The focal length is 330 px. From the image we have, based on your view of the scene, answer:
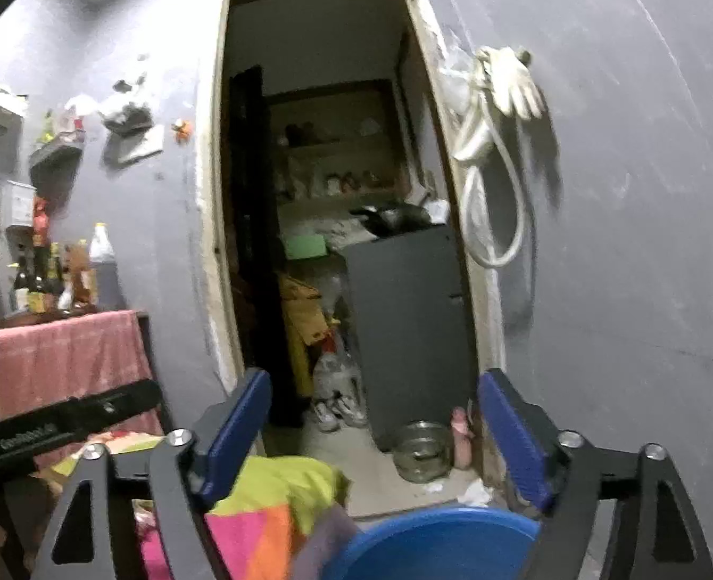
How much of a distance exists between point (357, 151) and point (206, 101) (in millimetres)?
1415

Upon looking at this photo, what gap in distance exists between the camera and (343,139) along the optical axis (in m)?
2.055

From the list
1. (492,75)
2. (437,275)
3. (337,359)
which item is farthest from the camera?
(337,359)

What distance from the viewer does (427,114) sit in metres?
1.506

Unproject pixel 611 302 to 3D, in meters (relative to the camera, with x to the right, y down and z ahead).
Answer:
(0.469, 0.025, 0.470)

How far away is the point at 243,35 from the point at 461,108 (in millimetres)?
1306

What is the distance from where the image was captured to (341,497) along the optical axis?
1.299 ft

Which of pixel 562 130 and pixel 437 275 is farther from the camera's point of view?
pixel 437 275

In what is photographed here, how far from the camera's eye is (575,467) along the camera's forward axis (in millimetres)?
61

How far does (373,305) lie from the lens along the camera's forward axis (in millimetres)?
1188

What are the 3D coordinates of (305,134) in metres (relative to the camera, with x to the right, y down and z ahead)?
(-0.360, -1.070, 2.067)

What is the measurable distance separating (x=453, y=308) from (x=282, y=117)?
1.798 metres

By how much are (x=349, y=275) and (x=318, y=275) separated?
85.3 cm

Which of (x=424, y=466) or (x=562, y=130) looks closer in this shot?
(x=562, y=130)

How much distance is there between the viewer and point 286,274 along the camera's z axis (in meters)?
1.844

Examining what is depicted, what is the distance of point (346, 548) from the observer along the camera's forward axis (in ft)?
1.046

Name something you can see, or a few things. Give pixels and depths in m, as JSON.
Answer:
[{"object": "doorway", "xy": [330, 184], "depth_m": 2.087}]

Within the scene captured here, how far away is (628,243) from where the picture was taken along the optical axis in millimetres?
404
